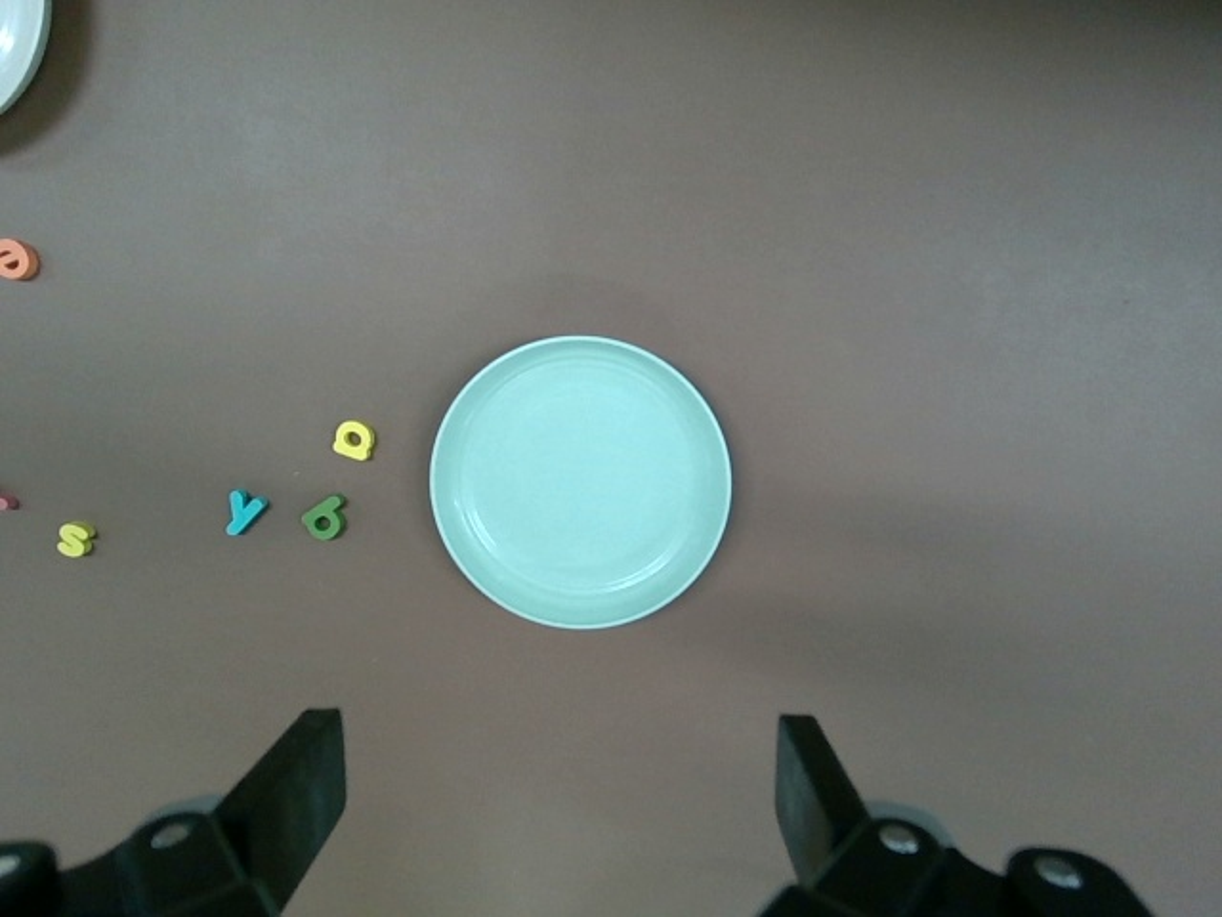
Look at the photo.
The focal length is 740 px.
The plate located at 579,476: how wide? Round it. About 20 cm.
